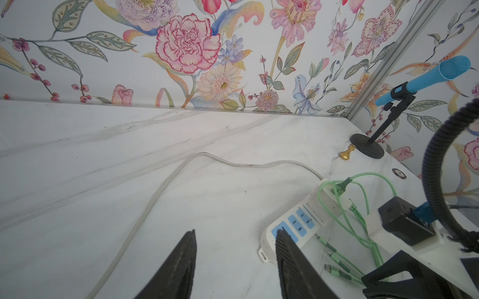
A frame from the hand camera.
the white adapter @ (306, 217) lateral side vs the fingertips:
right
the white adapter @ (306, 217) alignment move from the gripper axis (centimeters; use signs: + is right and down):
(12.3, 15.1)
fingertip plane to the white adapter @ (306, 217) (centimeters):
14.9
